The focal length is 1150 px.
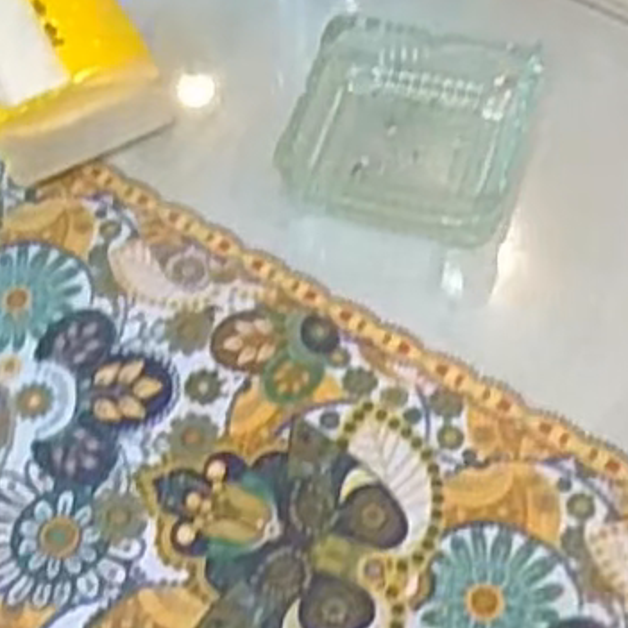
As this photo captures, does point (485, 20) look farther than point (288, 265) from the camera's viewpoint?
Yes

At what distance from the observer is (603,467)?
1.549 feet

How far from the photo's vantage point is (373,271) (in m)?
0.529

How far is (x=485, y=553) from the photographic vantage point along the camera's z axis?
457 mm

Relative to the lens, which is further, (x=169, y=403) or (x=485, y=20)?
(x=485, y=20)

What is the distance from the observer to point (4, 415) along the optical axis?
1.641 feet

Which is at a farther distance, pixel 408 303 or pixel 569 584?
pixel 408 303

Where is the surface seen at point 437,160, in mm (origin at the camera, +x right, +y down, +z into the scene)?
(59, -73, 550)

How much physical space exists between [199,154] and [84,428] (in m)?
0.157

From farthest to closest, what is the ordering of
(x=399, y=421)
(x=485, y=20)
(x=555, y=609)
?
1. (x=485, y=20)
2. (x=399, y=421)
3. (x=555, y=609)

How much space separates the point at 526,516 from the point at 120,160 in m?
0.265

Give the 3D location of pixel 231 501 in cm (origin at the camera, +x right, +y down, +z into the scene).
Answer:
(-3.4, 7.8, 47.5)

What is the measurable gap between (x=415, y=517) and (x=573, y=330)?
111 mm

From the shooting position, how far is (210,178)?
564 millimetres

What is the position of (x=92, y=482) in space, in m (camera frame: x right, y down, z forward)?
(-0.094, 0.071, 0.482)

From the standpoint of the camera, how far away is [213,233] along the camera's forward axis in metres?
0.546

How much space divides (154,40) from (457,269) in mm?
215

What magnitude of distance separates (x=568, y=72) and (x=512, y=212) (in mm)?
94

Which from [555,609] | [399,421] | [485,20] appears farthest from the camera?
[485,20]

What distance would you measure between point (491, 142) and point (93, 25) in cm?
19.9

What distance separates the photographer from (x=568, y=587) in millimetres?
449

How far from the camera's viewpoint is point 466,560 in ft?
1.499

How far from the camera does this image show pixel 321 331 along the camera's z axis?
1.687 feet
